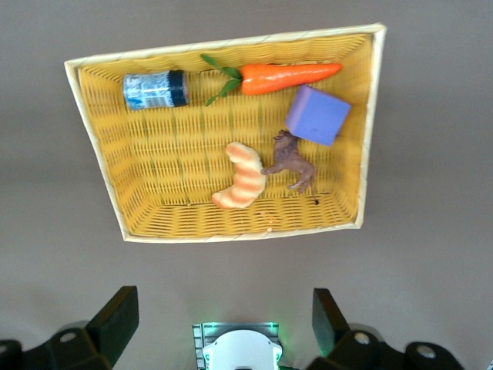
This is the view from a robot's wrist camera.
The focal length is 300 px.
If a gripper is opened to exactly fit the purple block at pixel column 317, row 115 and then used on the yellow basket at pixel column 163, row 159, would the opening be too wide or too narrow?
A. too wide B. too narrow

B. too narrow

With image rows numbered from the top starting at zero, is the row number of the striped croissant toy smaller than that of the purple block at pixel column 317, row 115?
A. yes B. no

B. no

